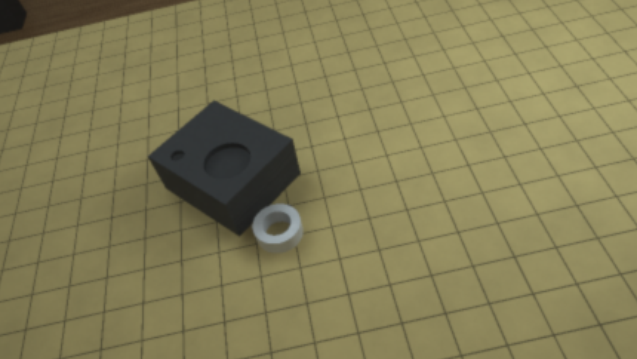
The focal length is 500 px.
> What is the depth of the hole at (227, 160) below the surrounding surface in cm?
0.8
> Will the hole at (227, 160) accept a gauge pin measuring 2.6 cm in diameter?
yes
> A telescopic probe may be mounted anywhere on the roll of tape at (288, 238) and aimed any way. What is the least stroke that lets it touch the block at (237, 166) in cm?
0.9
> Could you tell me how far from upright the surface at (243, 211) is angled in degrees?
0
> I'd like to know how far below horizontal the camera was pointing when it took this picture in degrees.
49
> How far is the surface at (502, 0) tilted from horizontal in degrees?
0
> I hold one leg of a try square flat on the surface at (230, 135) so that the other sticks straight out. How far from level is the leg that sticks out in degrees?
88
